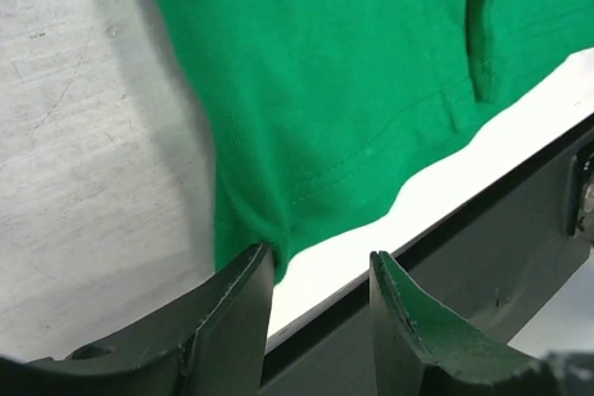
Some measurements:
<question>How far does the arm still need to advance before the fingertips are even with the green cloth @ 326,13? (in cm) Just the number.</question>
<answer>5.2</answer>
